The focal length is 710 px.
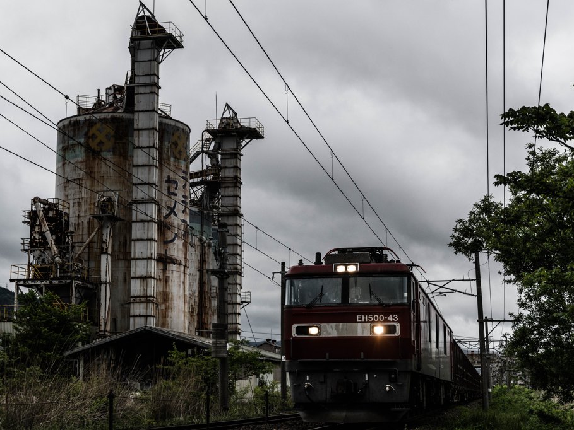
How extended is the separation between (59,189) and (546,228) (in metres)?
41.1

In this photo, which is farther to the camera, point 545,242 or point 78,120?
point 78,120

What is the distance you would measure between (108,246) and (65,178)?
6.15m

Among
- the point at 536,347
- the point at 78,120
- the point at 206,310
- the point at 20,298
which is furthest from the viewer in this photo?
the point at 206,310

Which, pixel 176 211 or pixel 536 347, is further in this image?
pixel 176 211

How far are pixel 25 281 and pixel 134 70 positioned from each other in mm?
16501

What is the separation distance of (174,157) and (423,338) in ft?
119

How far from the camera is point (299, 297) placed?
17.1 metres

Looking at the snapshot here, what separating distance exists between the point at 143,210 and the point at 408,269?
33561 mm

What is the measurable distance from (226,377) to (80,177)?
29.7 m

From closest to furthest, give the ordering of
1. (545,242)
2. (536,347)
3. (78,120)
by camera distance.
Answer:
(545,242), (536,347), (78,120)

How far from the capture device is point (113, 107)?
5382 centimetres

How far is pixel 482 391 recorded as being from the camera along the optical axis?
30.9 m

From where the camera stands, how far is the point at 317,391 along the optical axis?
16474mm

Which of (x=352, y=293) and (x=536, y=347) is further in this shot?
(x=536, y=347)

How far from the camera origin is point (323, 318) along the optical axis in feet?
55.0

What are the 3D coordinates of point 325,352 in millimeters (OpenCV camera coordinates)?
(892, 3199, 16553)

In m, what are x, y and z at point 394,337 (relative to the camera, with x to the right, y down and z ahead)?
(2.44, 2.79, 16.25)

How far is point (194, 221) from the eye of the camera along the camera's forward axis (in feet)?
207

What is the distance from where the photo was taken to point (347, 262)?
1735cm

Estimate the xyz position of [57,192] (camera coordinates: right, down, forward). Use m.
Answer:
(-16.72, -1.63, 51.80)

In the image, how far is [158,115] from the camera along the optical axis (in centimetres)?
5103

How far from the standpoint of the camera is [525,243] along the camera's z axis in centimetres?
1867
